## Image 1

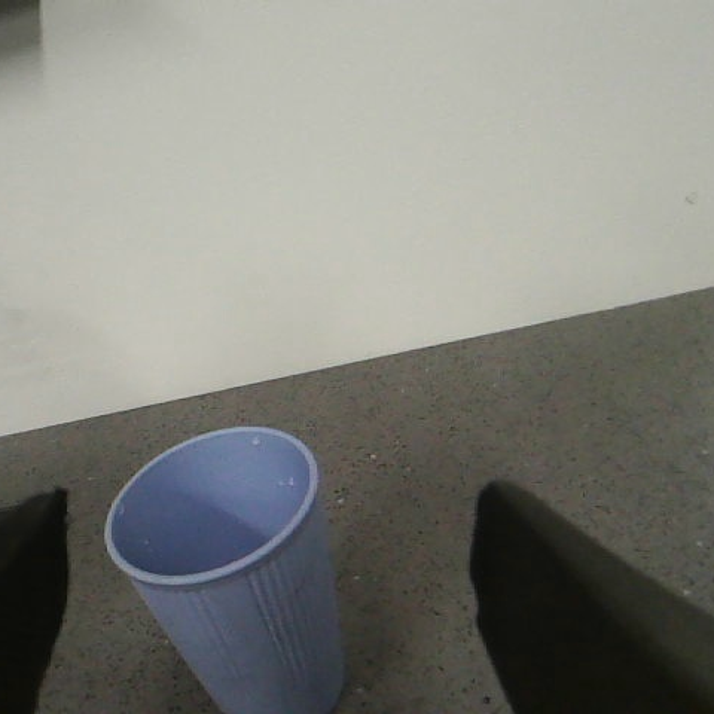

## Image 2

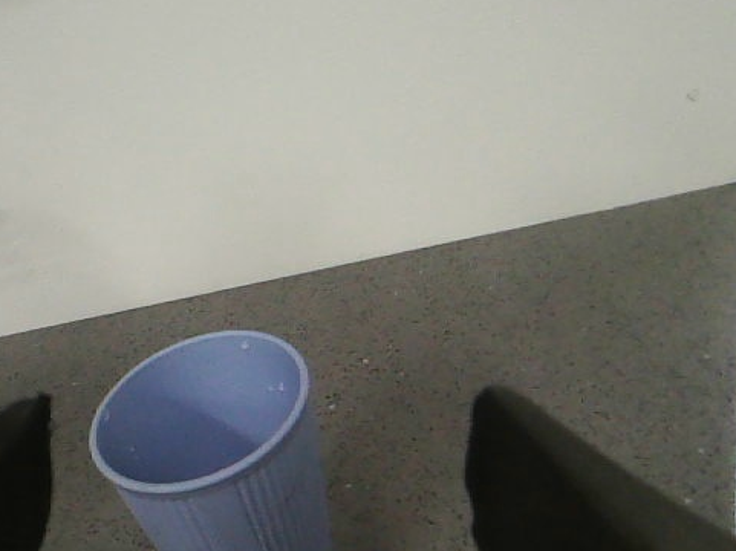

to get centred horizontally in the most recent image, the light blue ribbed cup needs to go right.
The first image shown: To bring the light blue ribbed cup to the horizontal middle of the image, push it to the right.
